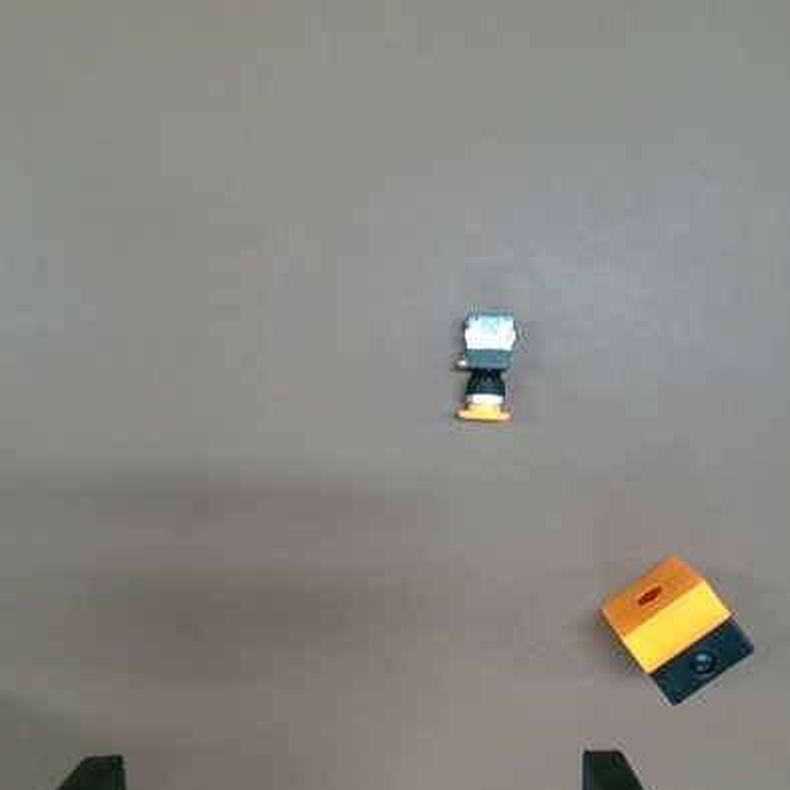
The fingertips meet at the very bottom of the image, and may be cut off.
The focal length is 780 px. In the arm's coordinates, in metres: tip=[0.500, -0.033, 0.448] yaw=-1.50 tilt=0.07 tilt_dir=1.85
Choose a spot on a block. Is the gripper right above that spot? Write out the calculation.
Block: at (670, 620)
Where the gripper would land: (425, 484)
Gap right in the picture ≈ 0.173 m
Gap up in the picture ≈ -0.088 m
Picture right, in the arm's axes = (cos(yaw), sin(yaw)) = (cos(-1.50), sin(-1.50)) = (0.071, -0.997)
Picture up, in the arm's axes = (-sin(yaw), cos(yaw)) = (0.997, 0.071)
Move = gap right * picture right + gap up * picture up = 0.173 * (0.071, -0.997) + (-0.088) * (0.997, 0.071) = (-0.075, -0.179) m
Target = tip + move = (0.500, -0.033) + (-0.075, -0.179) = (0.425, -0.212) m
Distance to move = sqrt((-0.075)^2 + (-0.179)^2) = 0.194 m
Lined up (within 0.02 m)? 0.194 >= 0.02, so no
